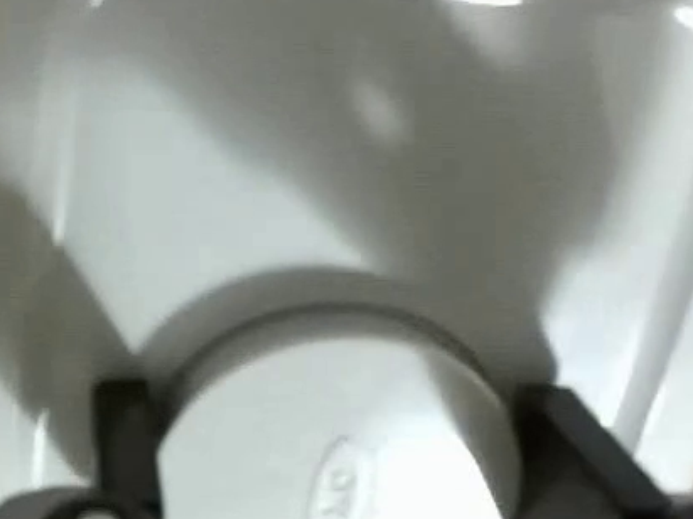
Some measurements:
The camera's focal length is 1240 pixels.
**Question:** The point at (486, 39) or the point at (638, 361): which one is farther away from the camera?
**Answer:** the point at (638, 361)

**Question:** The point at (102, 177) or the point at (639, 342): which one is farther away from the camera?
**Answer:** the point at (639, 342)

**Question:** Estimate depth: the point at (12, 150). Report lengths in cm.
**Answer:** 14.1 cm

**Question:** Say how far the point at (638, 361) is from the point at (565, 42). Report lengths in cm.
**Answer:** 4.8 cm

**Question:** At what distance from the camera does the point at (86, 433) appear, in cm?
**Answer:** 16.1 cm

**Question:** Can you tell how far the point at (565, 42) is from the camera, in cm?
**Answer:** 15.9 cm

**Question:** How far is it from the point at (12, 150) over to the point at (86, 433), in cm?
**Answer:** 4.2 cm

